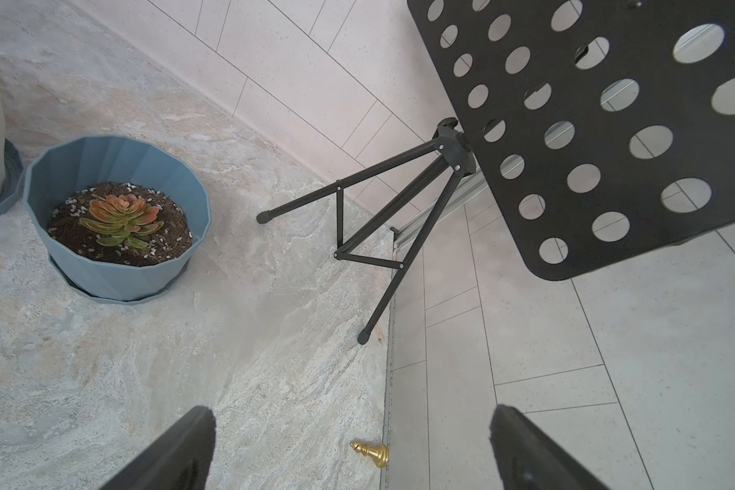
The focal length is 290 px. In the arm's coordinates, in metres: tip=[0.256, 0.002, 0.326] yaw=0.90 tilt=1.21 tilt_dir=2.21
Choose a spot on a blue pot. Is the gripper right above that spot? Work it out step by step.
Blue pot: pixel (117, 271)
Where the gripper would land: (177, 469)
Offset right in the image: about -0.110 m
Offset up in the image: about 0.123 m
Image right, in the arm's axes = (cos(yaw), sin(yaw)) = (cos(0.90), sin(0.90)) = (0.622, 0.783)
Image up, in the arm's axes = (-sin(yaw), cos(yaw)) = (-0.783, 0.622)
Move = offset right * image right + offset up * image up = -0.110 * (0.622, 0.783) + 0.123 * (-0.783, 0.622) = (-0.165, -0.010) m
Target = tip + move = (0.256, 0.002) + (-0.165, -0.010) = (0.091, -0.008) m
Distance to move = sqrt((-0.165)^2 + (-0.010)^2) = 0.165 m
Lined up (within 0.02 m)? 0.165 >= 0.02, so no
